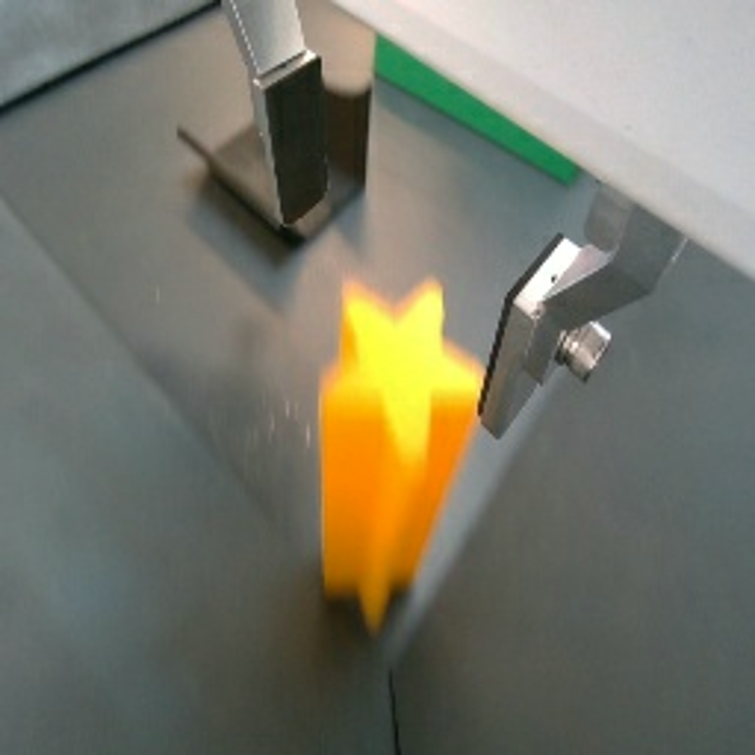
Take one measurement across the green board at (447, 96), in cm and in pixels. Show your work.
Physical size: about 22.4 cm
Edges: (377, 54), (574, 172)
Size in the image = sqrt((574 - 377)^2 + (172 - 54)^2) = 230 px
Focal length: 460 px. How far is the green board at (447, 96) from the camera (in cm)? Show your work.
Depth = focal length * physical size / size in the image = 460 * 22.4 / 230 = 44.8 cm
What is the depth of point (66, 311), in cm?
30.3
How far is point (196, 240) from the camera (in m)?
0.375
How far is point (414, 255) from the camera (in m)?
0.386
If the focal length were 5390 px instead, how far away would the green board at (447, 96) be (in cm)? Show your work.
Depth = focal length * physical size / size in the image = 5390 * 22.4 / 230 = 524.9 cm
